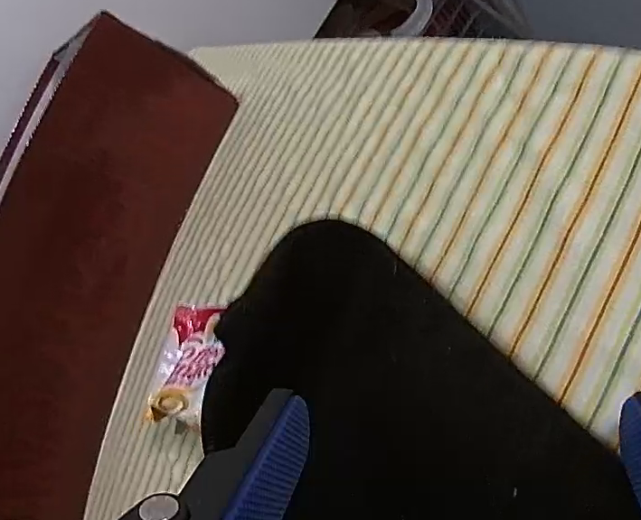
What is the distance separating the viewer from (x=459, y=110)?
0.604 ft

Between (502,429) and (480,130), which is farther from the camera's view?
(480,130)

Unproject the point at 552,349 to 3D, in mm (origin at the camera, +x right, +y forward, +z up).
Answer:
(57, 130, -23)

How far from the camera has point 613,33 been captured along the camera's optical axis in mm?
626

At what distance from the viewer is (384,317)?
15.5 cm

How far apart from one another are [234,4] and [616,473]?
50.9 centimetres

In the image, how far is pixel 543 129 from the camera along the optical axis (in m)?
0.155

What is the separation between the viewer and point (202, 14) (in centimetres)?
47.8

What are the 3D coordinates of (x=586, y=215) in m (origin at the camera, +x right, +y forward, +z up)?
(0.070, 0.135, 0.012)

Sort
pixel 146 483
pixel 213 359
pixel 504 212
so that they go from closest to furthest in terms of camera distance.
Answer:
pixel 504 212 < pixel 213 359 < pixel 146 483

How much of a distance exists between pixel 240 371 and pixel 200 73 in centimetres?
18.6

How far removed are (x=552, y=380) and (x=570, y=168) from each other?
2.37 inches

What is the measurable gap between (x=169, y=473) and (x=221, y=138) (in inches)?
7.17

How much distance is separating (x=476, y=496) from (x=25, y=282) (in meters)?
0.244

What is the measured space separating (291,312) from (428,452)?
63 mm

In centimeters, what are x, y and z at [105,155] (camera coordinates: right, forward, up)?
(-11.6, 27.7, 5.3)

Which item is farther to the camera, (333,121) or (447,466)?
(333,121)

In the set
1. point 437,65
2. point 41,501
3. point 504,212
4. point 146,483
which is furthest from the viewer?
point 41,501

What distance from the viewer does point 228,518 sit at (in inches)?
3.13

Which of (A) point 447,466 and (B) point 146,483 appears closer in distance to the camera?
(A) point 447,466

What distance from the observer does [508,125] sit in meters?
0.166

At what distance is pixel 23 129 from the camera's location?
0.398 m

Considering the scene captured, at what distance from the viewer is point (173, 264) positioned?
11.96 inches
